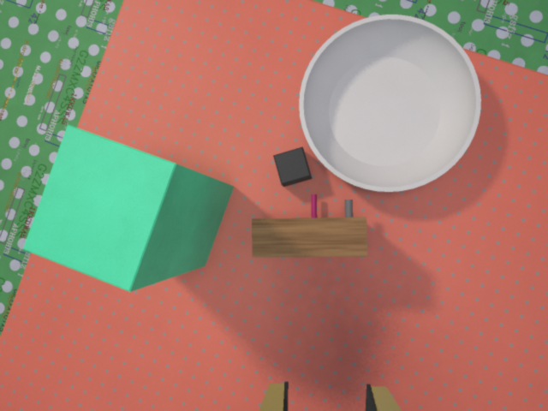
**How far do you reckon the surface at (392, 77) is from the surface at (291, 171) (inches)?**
4.8

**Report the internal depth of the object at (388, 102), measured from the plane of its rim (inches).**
1.3

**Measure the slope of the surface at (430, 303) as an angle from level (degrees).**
0

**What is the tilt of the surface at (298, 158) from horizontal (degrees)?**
0

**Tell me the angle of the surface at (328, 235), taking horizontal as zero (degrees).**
0

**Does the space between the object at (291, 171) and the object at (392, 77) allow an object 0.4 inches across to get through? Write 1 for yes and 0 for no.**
0

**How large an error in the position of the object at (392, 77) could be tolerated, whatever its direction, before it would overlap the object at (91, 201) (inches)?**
3.0

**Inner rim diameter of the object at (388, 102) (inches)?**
5.4

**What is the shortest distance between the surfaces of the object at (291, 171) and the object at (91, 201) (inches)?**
1.7

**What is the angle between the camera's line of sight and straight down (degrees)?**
7

